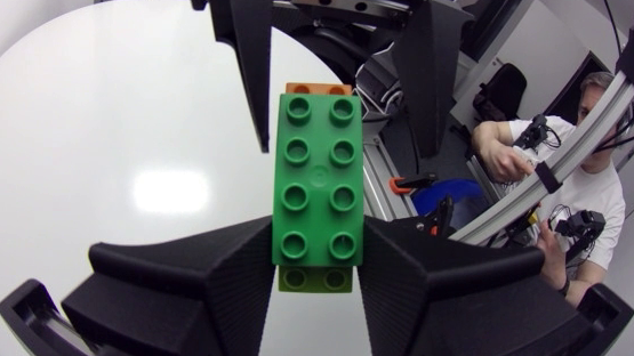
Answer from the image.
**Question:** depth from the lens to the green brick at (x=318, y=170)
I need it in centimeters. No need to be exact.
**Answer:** roughly 9 centimeters

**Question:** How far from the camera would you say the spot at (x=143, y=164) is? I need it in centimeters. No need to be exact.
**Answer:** roughly 29 centimeters

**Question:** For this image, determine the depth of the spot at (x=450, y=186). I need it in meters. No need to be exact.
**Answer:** roughly 1.14 meters

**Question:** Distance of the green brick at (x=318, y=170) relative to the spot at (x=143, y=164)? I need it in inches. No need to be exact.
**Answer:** roughly 12 inches

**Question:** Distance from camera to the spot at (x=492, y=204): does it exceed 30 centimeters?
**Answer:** yes

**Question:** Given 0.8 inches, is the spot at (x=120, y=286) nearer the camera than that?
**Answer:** no

